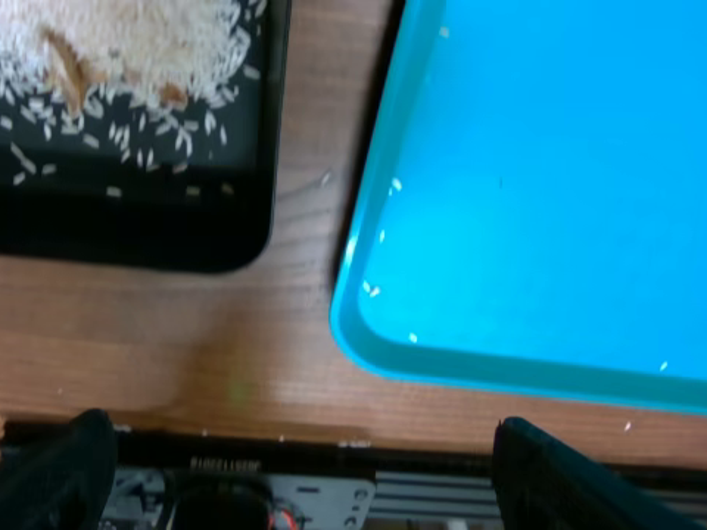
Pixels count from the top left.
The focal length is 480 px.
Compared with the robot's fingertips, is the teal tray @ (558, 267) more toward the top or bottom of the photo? top
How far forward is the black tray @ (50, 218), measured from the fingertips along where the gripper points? approx. 0.131 meters
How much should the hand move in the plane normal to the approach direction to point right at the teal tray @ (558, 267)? right: 0.127 meters; down: 0.033 meters
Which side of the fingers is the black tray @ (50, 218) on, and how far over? left: 0.115 meters
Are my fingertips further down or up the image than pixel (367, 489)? up
